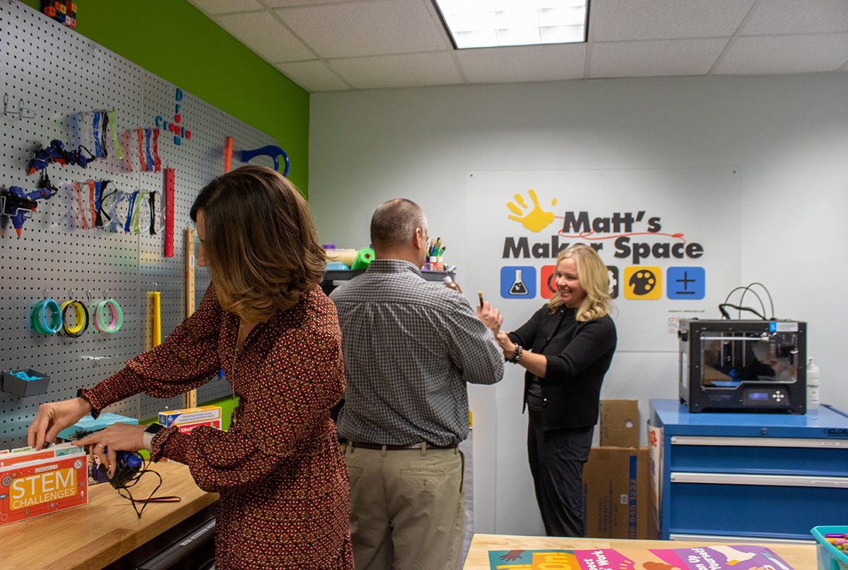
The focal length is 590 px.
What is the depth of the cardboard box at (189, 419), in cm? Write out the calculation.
Edges: (158, 423), (221, 415)
Actual span ~ 18.9 cm
Span in pixels = sqrt((221 - 158)**2 + (423 - 415)**2) = 64 px
Depth = focal length * actual span / span in pixels = 590 * 18.9 / 64 = 174.2 cm
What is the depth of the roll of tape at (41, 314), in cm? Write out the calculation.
Edges: (47, 299), (46, 334)
Actual span ~ 10.0 cm
Span in pixels = sqrt((47 - 46)**2 + (334 - 299)**2) = 35 px
Depth = focal length * actual span / span in pixels = 590 * 10.0 / 35 = 168.6 cm
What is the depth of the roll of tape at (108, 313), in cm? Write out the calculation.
Edges: (109, 298), (109, 333)
Actual span ~ 11.2 cm
Span in pixels = 333 - 298 = 35 px
Depth = focal length * actual span / span in pixels = 590 * 11.2 / 35 = 188.8 cm
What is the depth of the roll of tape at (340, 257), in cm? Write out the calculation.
Edges: (325, 254), (356, 254)
Actual span ~ 13.9 cm
Span in pixels = 356 - 325 = 31 px
Depth = focal length * actual span / span in pixels = 590 * 13.9 / 31 = 264.5 cm
